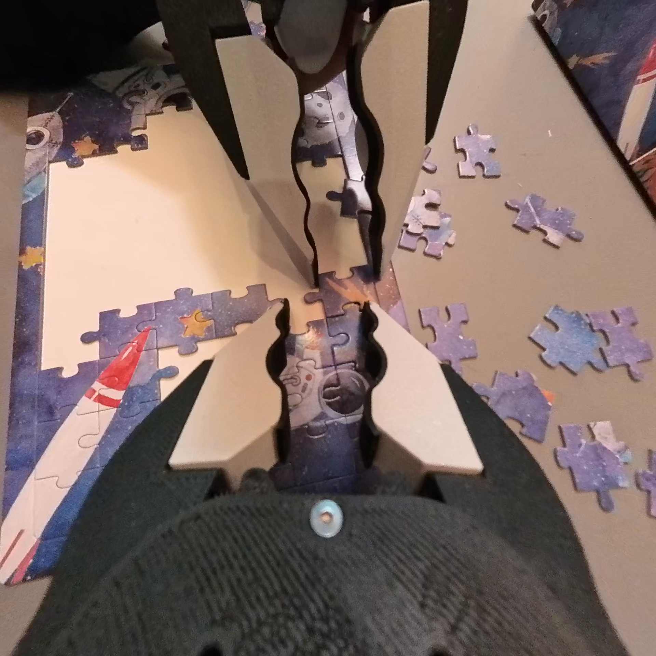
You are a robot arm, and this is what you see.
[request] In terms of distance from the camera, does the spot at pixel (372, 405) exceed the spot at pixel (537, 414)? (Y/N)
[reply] N.
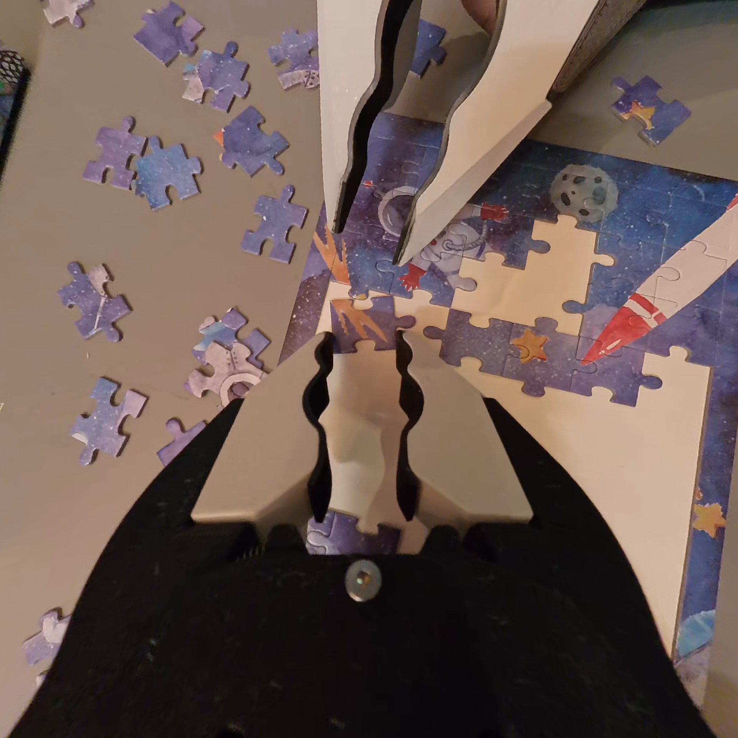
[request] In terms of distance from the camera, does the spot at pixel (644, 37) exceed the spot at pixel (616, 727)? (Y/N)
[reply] Y.
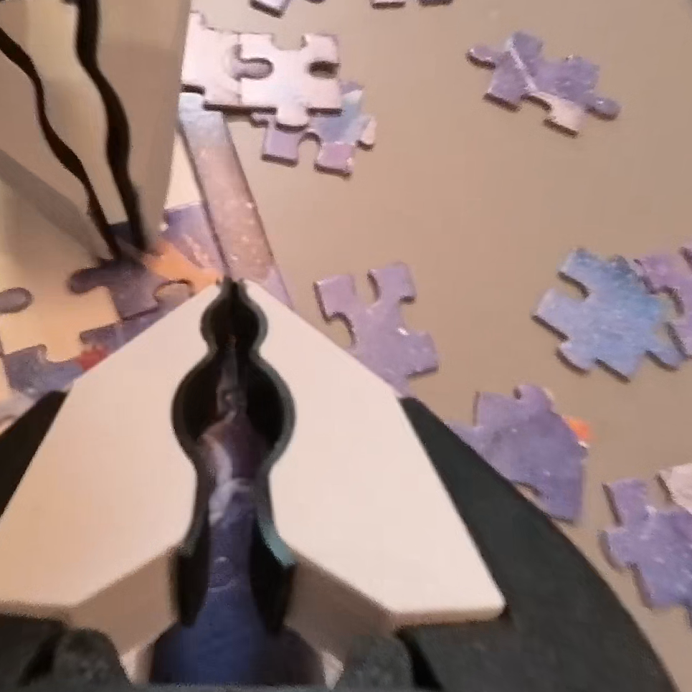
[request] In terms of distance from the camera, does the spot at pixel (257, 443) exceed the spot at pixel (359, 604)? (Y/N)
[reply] Y.
